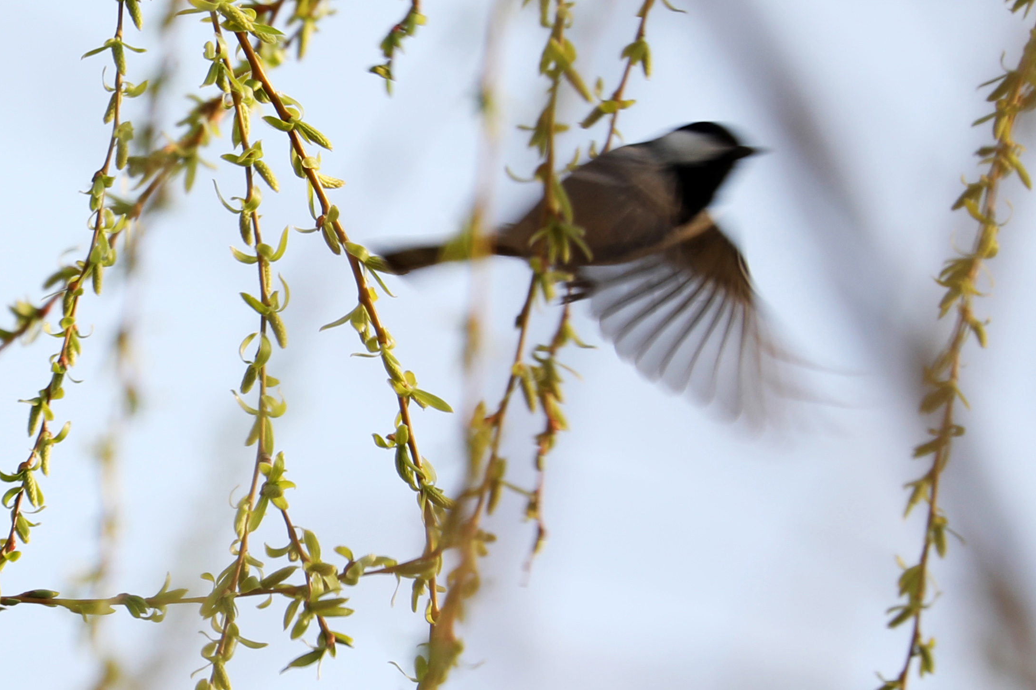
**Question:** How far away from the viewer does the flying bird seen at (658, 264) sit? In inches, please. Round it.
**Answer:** That's 18 in.

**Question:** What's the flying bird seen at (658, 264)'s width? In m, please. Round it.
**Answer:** Just about 0.09 m.

